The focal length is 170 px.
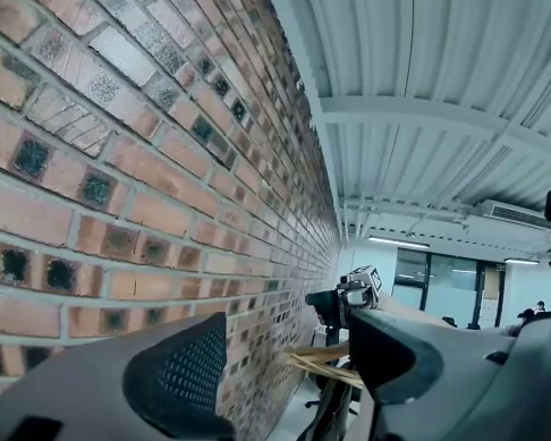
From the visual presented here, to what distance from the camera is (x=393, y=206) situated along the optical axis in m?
2.136

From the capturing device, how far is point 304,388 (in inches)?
61.14

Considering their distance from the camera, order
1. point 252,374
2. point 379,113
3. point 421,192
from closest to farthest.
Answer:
1. point 252,374
2. point 379,113
3. point 421,192

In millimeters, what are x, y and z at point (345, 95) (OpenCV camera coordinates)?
(512, -966, 1095)

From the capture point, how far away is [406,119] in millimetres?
907

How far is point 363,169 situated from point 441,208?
1403 millimetres

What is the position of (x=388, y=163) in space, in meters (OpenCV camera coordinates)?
(1.237, -0.649, 1.633)

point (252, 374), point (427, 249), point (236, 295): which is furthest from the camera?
point (427, 249)

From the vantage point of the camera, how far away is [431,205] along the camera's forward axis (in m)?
1.950

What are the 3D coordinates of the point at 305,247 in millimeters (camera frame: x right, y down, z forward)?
(191, 174, 1068)

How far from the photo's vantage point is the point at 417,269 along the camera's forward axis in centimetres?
330.8

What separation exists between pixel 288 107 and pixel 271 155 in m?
0.252

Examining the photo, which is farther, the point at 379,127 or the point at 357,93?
the point at 379,127

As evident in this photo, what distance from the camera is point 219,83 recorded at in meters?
0.315

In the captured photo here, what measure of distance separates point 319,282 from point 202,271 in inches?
63.23

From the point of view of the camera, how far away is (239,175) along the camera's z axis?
0.429m

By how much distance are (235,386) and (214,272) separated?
48.3 centimetres

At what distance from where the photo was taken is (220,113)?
0.340 meters

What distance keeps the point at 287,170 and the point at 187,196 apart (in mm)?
453

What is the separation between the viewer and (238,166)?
41.9cm

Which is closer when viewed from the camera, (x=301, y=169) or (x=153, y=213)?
(x=153, y=213)

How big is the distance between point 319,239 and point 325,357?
3.521ft

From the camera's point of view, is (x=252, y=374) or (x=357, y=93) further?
(x=357, y=93)
